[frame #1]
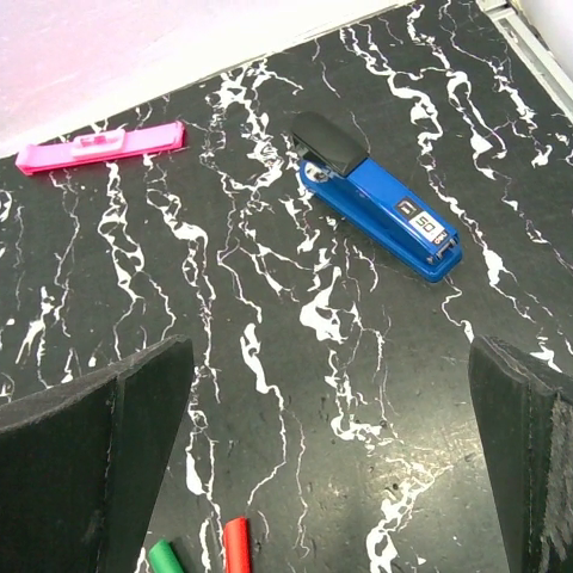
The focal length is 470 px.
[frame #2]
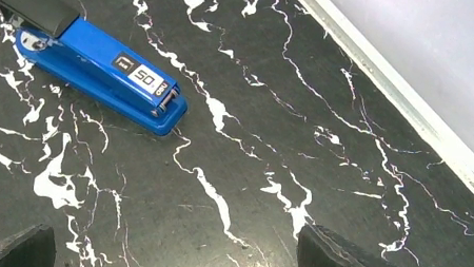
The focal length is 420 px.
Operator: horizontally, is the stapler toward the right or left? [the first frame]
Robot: Right.
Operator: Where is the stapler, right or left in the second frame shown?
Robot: Left.
